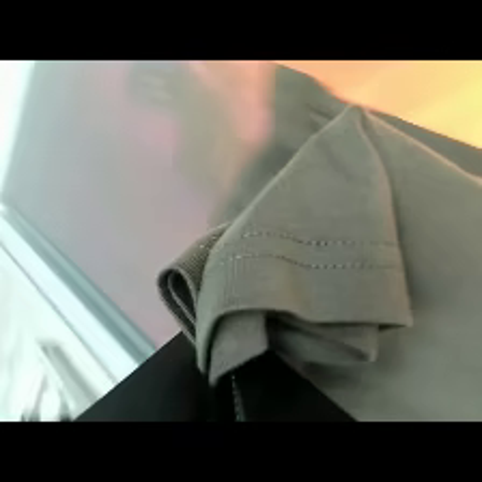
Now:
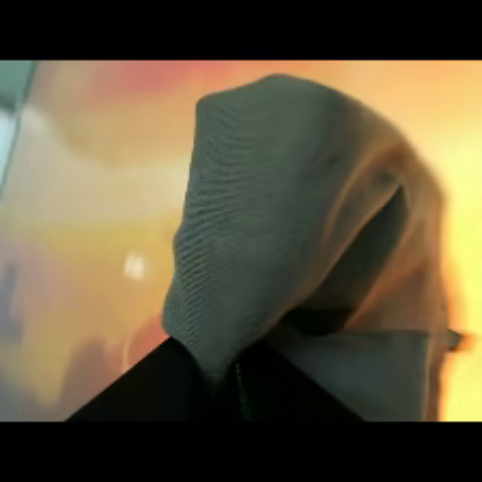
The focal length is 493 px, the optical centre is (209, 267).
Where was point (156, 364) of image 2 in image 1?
on the gripper
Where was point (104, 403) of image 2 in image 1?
on the gripper
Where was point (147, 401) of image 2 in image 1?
on the gripper
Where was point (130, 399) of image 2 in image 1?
on the gripper
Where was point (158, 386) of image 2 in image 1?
on the gripper
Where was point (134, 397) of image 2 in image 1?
on the gripper
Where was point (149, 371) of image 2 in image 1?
on the gripper
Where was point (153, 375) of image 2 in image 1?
on the gripper
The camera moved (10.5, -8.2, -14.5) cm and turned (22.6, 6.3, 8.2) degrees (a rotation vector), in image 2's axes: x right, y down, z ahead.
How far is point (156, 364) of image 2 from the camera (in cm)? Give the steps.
Match in image 1: it moves with the camera, so can't triangulate
Depth: about 12.6 cm
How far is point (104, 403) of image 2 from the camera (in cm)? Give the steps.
Match in image 1: it moves with the camera, so can't triangulate
Depth: about 10.6 cm
